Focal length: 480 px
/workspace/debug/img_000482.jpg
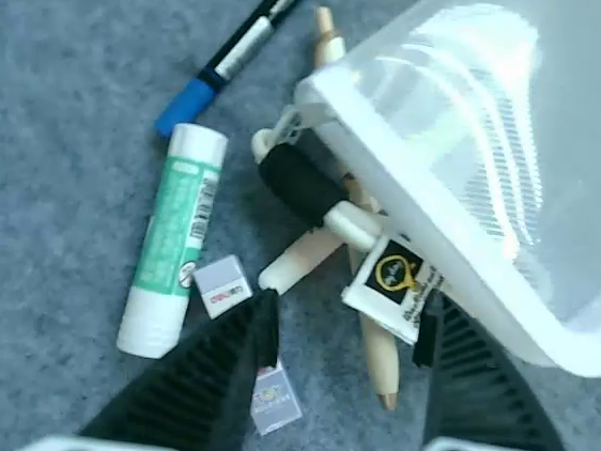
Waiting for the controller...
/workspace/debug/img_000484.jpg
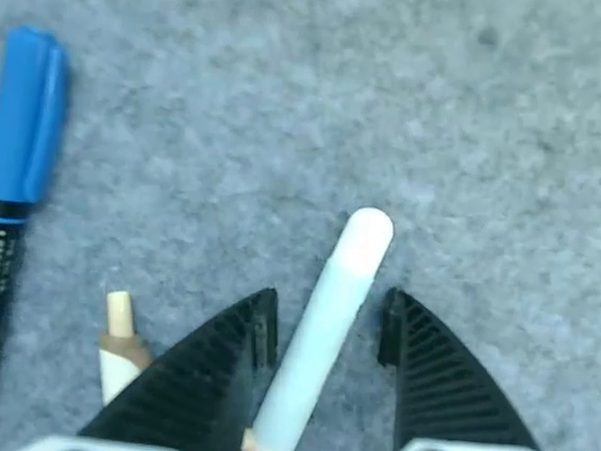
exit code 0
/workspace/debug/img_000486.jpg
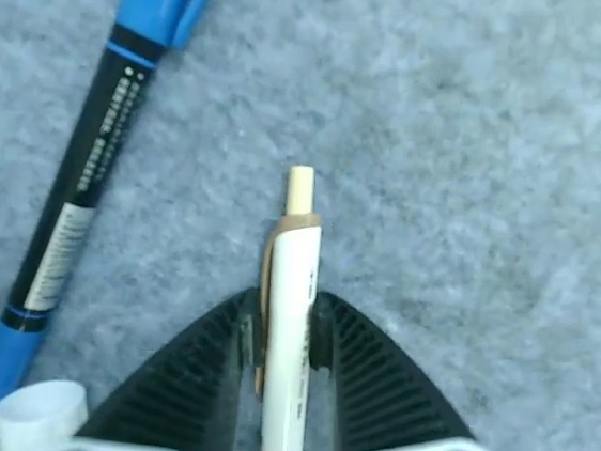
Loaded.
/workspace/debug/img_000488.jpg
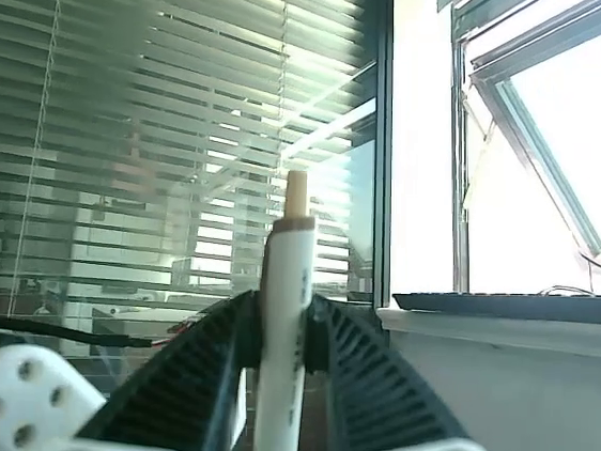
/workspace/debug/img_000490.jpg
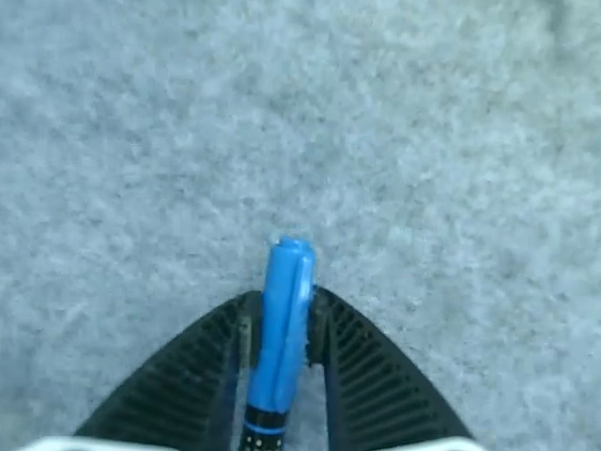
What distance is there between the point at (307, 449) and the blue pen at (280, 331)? About 5.0 cm.
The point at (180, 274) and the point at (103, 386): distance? About 4.6 cm.
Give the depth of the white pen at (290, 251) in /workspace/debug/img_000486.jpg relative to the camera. About 11.3 cm.
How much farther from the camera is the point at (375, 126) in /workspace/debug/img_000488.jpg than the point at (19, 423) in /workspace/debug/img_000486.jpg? 67.0 cm.
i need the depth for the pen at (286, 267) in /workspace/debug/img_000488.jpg About 11.8 cm.
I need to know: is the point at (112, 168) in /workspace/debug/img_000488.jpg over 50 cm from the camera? Yes.
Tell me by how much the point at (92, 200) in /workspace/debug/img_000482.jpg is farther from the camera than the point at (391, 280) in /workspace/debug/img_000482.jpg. About 2.6 cm.
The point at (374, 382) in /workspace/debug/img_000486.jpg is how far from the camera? About 9.3 cm.
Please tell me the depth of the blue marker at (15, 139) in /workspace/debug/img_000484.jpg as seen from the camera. About 11.5 cm.
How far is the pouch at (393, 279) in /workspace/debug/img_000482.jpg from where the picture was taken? About 15.4 cm.
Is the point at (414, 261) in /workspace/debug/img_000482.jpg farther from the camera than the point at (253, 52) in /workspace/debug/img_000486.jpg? Yes.
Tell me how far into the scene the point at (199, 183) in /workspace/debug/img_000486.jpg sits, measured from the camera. About 11.6 cm.
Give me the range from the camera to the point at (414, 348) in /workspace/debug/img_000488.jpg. About 67.8 cm.
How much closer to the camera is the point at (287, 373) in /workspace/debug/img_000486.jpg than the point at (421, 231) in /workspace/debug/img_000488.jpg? 67.0 cm.
